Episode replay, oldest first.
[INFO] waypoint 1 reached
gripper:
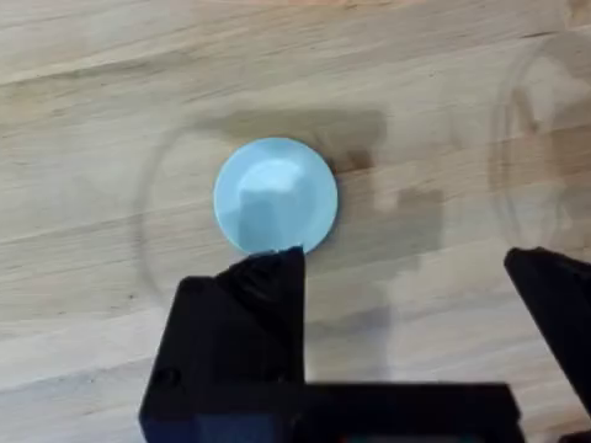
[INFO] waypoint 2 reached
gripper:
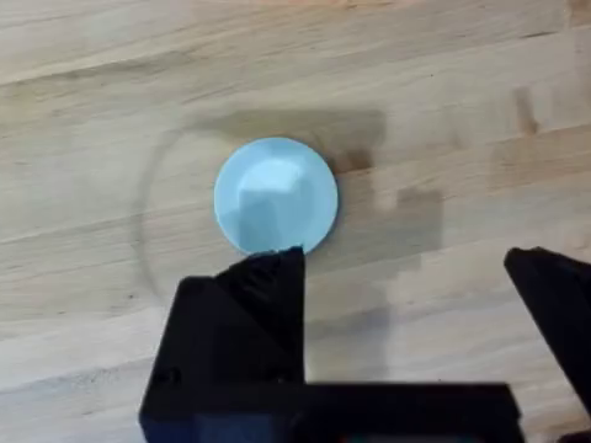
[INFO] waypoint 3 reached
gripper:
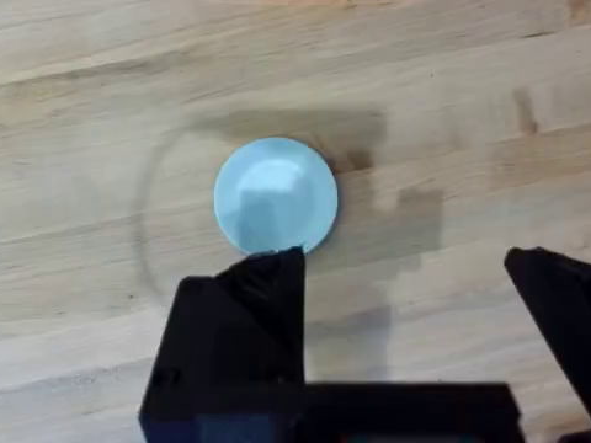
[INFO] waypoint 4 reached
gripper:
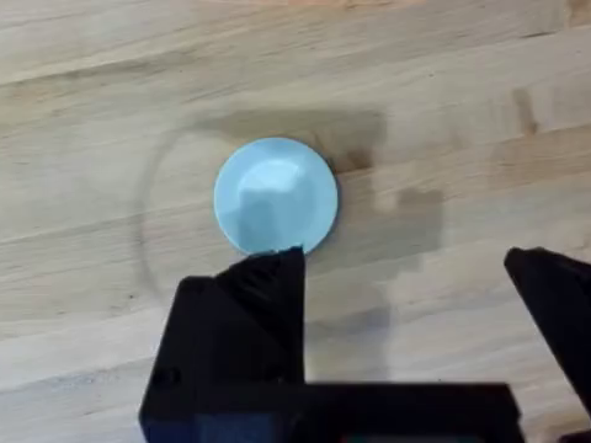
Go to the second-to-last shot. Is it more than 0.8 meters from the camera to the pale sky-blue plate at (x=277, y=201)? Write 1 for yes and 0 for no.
0
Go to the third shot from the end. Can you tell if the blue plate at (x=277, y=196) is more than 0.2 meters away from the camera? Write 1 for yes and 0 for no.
1
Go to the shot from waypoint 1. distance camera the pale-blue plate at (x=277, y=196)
0.422 meters.
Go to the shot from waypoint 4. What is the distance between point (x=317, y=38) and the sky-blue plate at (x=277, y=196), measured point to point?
0.148 meters.
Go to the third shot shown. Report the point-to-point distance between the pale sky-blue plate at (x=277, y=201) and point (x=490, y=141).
0.212 meters.
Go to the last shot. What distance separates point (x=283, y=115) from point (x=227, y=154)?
0.064 meters.
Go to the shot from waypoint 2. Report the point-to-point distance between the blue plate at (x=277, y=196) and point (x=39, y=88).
0.233 meters.
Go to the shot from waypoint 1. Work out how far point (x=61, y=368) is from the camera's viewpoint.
0.439 meters.
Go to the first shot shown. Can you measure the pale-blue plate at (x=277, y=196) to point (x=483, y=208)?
0.201 meters.
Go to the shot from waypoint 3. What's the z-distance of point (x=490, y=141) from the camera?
0.427 meters.
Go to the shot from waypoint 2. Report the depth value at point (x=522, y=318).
0.448 meters.
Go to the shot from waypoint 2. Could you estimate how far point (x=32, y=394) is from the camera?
0.440 meters.
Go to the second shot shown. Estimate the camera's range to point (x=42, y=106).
0.410 meters.
